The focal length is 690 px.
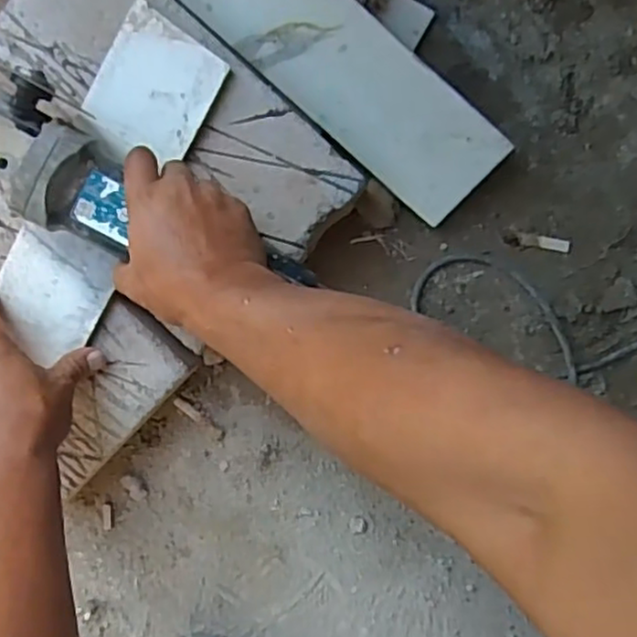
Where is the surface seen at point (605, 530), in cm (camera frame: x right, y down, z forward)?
(8.9, 6.6, 22.0)

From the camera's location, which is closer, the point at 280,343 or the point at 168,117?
the point at 280,343

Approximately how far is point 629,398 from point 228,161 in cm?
38.7

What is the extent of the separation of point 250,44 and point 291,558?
17.50 inches

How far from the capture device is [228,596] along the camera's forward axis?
623 millimetres

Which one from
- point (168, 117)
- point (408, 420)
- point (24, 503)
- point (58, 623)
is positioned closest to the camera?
point (408, 420)

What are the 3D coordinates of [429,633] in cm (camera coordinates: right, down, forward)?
(9.6, 27.9, 61.1)

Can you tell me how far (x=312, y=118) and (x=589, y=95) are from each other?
0.23 m

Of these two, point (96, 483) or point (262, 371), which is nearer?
point (262, 371)

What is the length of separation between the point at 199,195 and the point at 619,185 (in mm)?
362

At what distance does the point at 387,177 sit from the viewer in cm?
58.6

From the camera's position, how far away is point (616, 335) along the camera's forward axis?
601 millimetres

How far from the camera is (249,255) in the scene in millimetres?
444

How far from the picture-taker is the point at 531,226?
23.81 inches

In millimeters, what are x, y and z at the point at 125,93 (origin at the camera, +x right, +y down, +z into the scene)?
(-149, -172, 522)

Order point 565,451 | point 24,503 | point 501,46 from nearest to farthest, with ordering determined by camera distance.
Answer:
1. point 565,451
2. point 24,503
3. point 501,46

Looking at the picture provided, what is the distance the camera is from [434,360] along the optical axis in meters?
0.29

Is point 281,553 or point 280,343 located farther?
point 281,553

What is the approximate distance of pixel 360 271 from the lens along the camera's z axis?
61.2 centimetres

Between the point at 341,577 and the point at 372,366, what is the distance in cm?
36.9

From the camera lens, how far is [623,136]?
0.60m

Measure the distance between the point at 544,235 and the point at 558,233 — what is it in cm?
1.2

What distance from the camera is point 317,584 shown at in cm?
61.5
